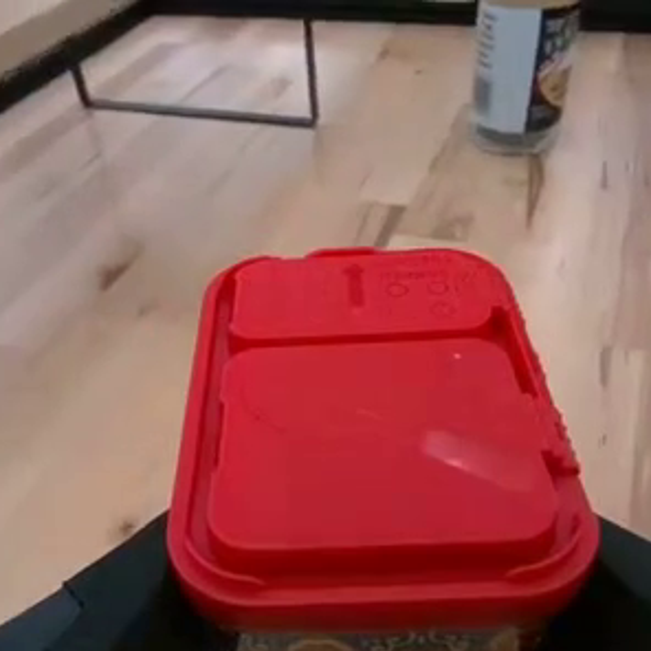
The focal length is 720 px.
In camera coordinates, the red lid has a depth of 81 millimetres.
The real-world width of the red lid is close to 44 millimetres.
